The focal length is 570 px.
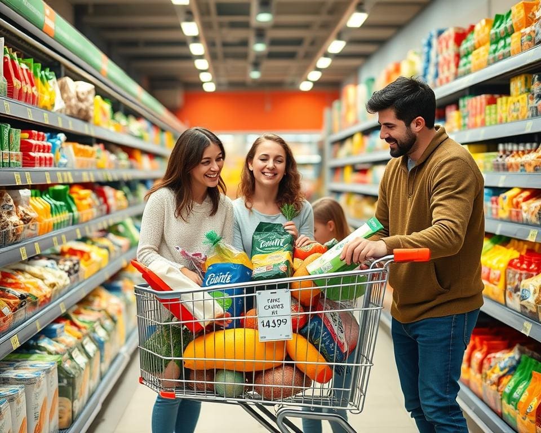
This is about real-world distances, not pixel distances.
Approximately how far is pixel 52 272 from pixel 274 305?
190 cm

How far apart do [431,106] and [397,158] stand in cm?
33

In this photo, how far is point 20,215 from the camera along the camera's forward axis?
8.84 feet

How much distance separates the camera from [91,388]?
11.1ft

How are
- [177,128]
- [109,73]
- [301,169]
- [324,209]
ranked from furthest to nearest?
[301,169] > [177,128] > [109,73] > [324,209]

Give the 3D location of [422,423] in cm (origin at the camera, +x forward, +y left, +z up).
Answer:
(228, -61, -83)

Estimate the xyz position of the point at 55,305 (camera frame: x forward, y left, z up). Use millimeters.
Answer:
(2965, 1116, -464)

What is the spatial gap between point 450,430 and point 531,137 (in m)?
2.11

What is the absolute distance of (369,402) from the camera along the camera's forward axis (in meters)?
3.72

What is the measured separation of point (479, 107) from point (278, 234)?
2005mm

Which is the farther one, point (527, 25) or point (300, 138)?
point (300, 138)

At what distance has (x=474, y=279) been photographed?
6.82 ft

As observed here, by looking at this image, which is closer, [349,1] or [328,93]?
[349,1]

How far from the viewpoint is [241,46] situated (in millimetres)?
10320

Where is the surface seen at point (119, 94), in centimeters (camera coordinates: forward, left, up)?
(509, 134, 109)

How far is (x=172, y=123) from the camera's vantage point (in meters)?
8.77

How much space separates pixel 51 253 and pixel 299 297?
2.57m

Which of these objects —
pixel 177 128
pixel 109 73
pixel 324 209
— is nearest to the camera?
pixel 324 209

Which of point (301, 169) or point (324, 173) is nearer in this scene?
point (324, 173)

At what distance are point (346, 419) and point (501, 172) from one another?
68.6 inches

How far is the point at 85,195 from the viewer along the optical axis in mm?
4027

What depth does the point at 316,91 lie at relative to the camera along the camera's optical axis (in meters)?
14.0

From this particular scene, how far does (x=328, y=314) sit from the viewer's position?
1839 mm
